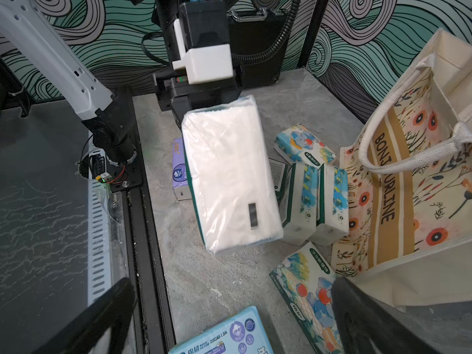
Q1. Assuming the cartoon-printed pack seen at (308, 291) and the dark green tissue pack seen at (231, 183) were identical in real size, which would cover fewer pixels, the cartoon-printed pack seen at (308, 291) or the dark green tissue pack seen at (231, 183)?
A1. the cartoon-printed pack

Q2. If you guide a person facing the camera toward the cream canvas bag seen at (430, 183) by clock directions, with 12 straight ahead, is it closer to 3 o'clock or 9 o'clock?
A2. 9 o'clock

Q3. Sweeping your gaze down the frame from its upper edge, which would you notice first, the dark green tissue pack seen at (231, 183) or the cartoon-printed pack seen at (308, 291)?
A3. the dark green tissue pack

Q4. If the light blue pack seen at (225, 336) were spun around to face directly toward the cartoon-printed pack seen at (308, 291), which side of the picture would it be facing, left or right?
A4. right

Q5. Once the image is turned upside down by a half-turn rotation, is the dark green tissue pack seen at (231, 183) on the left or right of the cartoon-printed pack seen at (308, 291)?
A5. right

